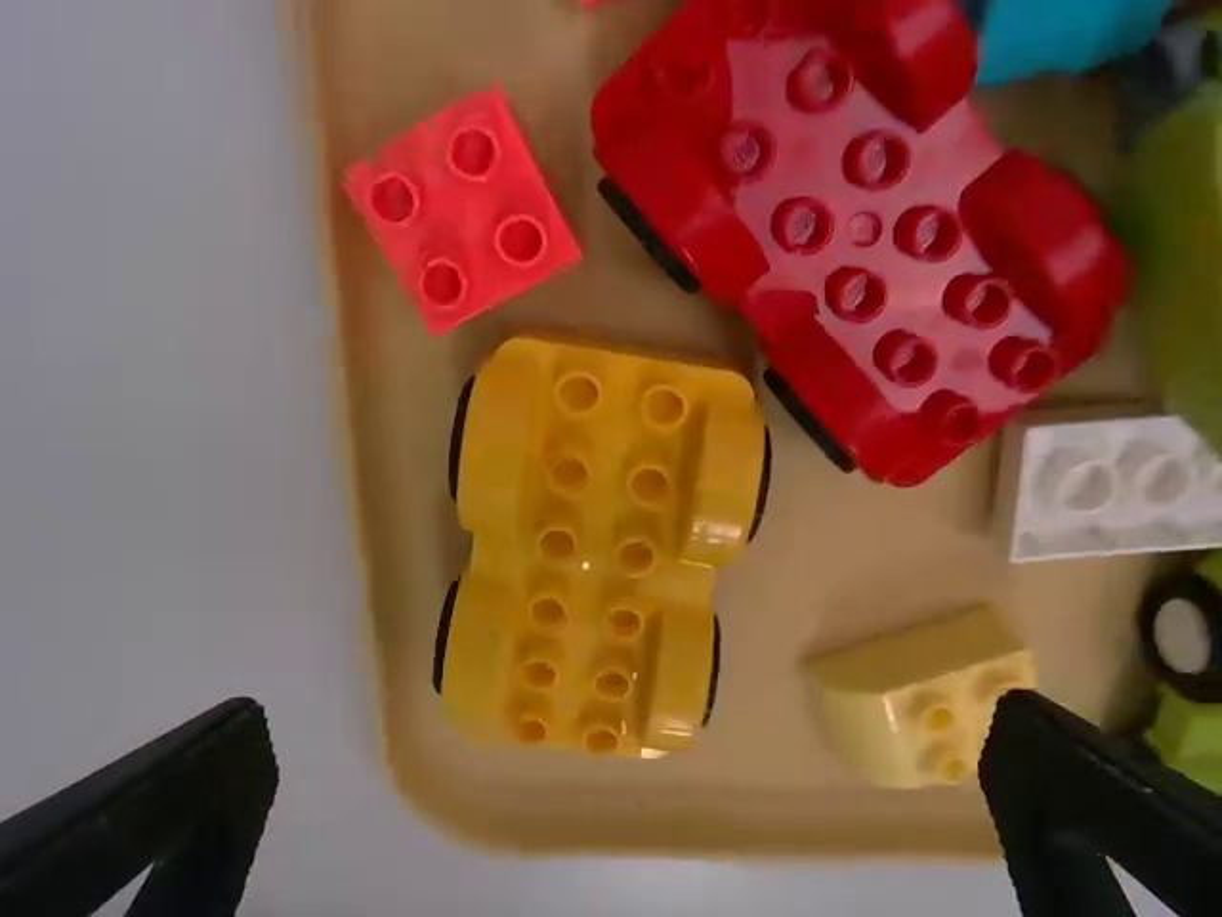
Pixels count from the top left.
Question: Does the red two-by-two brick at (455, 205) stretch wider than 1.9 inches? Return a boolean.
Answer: false

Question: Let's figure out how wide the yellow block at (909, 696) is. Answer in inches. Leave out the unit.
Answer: 1.5

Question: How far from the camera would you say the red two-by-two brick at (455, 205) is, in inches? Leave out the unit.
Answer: 5.2

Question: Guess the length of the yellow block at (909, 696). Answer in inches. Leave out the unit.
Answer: 2.1

